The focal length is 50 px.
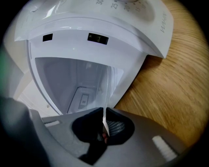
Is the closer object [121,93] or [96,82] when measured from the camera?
[121,93]

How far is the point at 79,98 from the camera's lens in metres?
0.315

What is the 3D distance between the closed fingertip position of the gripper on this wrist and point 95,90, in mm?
304

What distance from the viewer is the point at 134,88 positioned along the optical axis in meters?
0.095

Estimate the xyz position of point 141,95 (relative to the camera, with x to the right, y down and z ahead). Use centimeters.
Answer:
(6.8, 2.3, 7.6)

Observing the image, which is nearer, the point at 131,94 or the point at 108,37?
the point at 108,37

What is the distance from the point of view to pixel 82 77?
0.343 m

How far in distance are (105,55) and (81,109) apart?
1.038 ft

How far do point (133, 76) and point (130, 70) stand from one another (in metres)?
0.014

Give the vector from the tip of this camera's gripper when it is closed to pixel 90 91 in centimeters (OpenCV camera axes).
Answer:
(-10.7, 2.0, 28.5)

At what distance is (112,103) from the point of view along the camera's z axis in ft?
0.426

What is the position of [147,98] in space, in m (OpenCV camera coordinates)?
(0.070, 0.027, 0.064)

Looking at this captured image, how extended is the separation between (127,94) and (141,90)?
0.037 m

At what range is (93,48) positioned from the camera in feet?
0.165

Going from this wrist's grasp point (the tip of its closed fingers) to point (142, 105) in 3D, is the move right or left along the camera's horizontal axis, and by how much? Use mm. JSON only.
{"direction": "right", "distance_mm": 74}

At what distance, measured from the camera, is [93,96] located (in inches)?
13.88

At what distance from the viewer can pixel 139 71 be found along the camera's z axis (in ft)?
0.283

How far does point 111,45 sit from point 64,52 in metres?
0.061

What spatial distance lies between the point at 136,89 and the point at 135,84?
1.0 centimetres

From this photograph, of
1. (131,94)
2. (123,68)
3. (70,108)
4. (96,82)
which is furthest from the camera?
(96,82)

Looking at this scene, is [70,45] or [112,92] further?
[112,92]

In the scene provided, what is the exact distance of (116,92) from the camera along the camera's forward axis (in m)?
0.110

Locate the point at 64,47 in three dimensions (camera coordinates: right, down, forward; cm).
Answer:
(-5.0, -4.4, 4.4)

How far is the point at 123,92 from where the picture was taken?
0.099 metres

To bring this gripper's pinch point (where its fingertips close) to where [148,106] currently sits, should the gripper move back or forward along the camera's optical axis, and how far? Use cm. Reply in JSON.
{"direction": "back", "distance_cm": 4.7}

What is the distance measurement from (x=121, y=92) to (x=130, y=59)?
0.064 metres

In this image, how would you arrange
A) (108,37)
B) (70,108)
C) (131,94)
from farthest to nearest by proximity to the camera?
(70,108)
(131,94)
(108,37)
